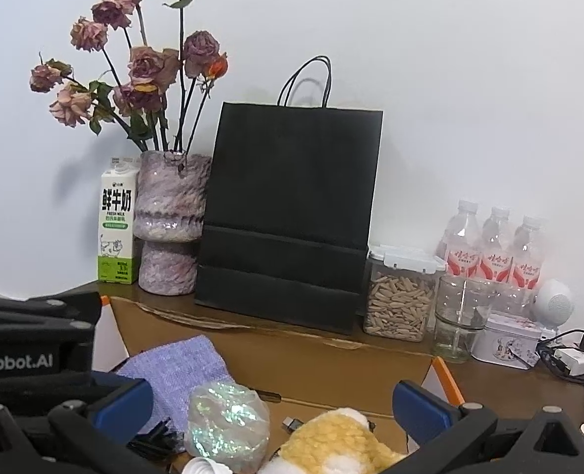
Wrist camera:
what depth is the spot at (40, 346) at
Round it. Reply in plain English.
Answer:
I'd estimate 3 in.
How far does the camera sit from the spot at (316, 143)? Round it. Reply in plain English.
Answer:
Maybe 21 in.
So how far is the spot at (341, 99) from the spot at (198, 91)? Round it. Reply in plain English.
Answer:
Somewhere around 10 in.
The spot at (214, 44) and the spot at (345, 309): distance? Round it. Reply in plain English.
Answer:
That's roughly 17 in.
Of the spot at (214, 44) and the spot at (409, 241), which has the smaller depth? Reply in plain English.
Answer:
The spot at (214, 44).
Could you estimate how far the spot at (198, 91) is from the camera? Round it. Reply in plain English.
Answer:
Its depth is about 23 in.
camera to the spot at (341, 99) distance pls
Round it. Reply in plain English.
Answer:
That's 24 in.
